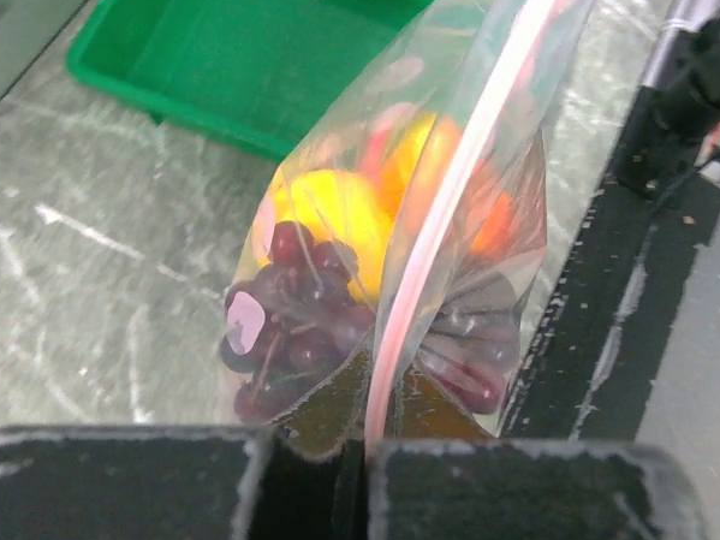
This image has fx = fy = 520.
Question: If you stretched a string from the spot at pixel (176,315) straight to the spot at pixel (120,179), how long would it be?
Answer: 13.1 cm

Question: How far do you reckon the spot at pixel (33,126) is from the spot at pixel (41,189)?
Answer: 5.9 cm

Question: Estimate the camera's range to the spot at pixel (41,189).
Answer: 46.9 cm

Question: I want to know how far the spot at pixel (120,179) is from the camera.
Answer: 47.4 cm

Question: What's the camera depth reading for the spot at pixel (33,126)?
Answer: 48.2 cm

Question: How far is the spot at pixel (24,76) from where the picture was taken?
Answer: 49.2 cm

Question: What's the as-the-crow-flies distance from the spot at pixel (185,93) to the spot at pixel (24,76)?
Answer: 13.8 cm

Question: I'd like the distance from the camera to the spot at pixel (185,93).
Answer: 49.3 cm

